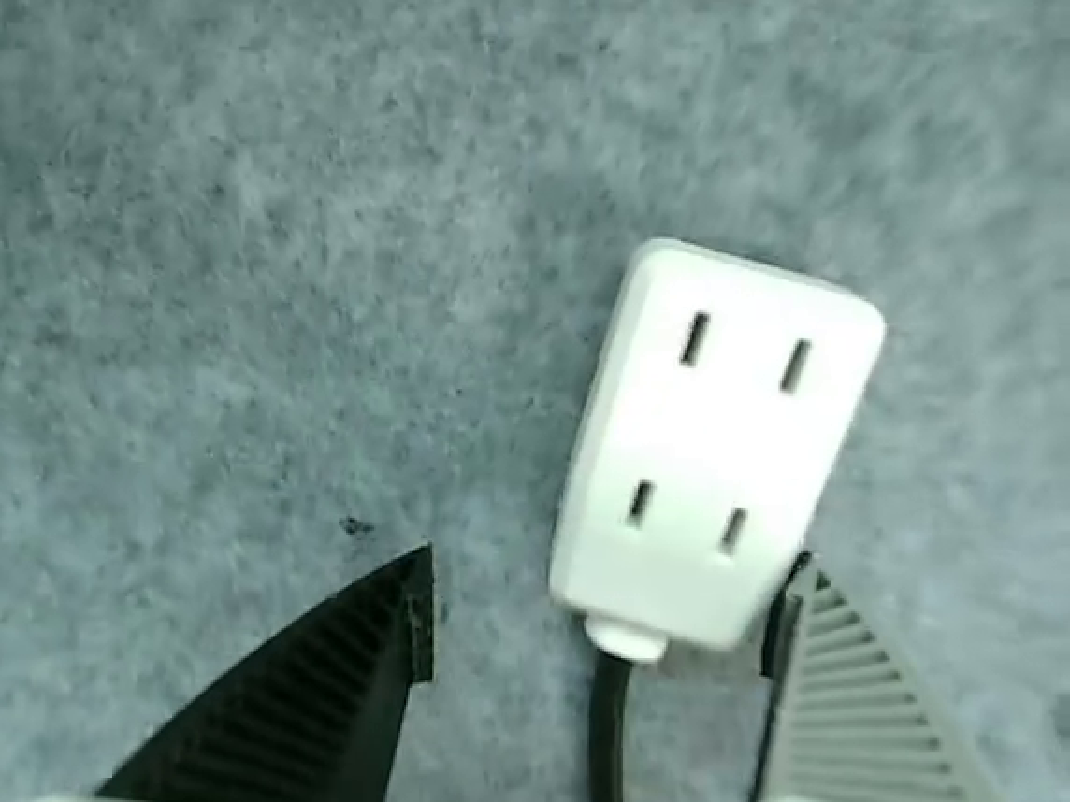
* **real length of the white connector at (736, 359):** 0.057 m
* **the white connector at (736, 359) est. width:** 0.031 m
